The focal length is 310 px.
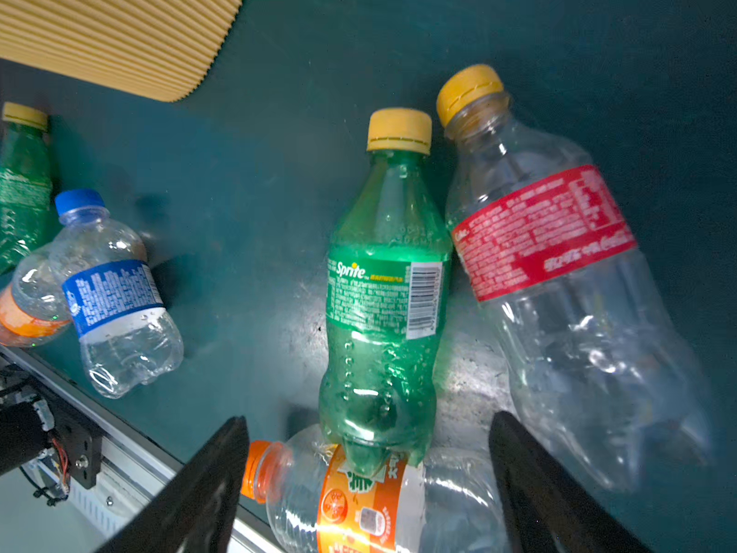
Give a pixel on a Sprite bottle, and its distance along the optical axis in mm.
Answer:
(384, 287), 131 mm

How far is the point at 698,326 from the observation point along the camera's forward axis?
0.468 feet

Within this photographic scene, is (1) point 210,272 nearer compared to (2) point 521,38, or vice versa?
(2) point 521,38

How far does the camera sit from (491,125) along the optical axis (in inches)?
5.30

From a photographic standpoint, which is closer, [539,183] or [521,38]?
[539,183]

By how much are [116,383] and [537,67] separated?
317 mm

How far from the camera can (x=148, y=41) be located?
176mm

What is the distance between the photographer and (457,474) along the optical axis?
146 millimetres

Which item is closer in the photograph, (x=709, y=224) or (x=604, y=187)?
(x=604, y=187)

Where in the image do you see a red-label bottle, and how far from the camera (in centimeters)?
[542,229], 10.9 centimeters

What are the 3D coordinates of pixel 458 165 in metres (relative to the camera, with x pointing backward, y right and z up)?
(-0.139, 0.040, 0.047)

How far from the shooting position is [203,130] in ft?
0.755

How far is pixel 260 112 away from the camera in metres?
0.209

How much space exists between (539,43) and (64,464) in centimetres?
55.9

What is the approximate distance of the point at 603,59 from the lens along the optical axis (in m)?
0.139

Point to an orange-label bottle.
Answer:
[365, 502]

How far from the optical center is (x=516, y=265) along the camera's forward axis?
11.4cm

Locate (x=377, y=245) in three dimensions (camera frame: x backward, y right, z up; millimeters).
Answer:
(-131, 4, 13)

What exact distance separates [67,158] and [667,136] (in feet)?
1.545

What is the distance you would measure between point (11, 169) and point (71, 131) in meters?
0.059
